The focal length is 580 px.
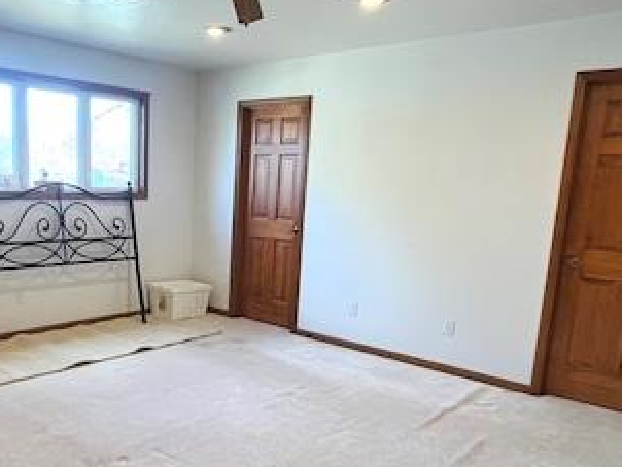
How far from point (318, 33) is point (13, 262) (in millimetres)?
2922

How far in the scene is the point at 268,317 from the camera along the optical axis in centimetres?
553

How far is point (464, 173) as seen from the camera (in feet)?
14.4

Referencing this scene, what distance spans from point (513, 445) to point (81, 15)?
3723 mm

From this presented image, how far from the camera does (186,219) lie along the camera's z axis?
584 cm

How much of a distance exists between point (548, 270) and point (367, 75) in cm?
199

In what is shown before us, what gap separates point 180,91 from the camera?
563 centimetres

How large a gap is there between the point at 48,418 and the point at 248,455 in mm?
1154

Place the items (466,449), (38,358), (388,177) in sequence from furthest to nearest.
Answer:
(388,177)
(38,358)
(466,449)

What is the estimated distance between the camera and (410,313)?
15.2 feet

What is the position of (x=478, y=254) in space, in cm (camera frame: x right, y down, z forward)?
(114, 17, 434)

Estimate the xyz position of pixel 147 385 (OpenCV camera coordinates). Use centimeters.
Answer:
(-108, 101, 358)

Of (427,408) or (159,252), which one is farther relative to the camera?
(159,252)

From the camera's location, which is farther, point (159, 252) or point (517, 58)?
point (159, 252)

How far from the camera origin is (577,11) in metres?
3.85

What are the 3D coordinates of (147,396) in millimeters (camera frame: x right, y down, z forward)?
(-1031, 1024, 3409)

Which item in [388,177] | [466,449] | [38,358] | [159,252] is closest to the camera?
[466,449]

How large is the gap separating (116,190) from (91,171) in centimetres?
29

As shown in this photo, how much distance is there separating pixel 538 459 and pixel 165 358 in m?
2.50

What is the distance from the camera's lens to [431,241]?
4.53 meters

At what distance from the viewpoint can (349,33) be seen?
434 cm

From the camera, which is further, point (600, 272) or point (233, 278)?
point (233, 278)

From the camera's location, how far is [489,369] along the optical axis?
169 inches
